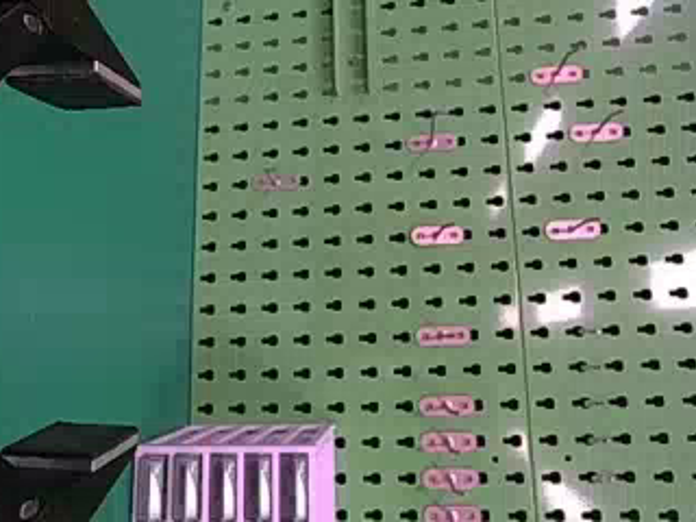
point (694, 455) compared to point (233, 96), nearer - Point (694, 455).
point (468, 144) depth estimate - 72.9 centimetres.
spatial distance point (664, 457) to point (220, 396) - 63.6 centimetres.
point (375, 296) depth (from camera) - 70.8 centimetres.
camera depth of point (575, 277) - 67.9 centimetres.
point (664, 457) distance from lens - 62.8 centimetres.
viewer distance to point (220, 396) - 71.1 centimetres.
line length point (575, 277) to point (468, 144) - 25.6 centimetres.
